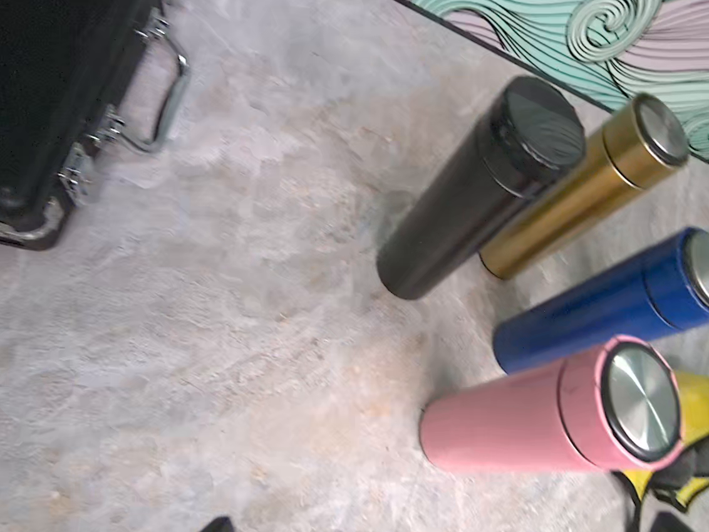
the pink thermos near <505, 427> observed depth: 25.1 cm
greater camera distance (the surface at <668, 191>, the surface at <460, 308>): the surface at <668, 191>
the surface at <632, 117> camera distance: 27.5 cm
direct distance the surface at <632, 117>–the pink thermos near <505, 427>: 22.6 cm
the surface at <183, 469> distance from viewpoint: 32.6 cm
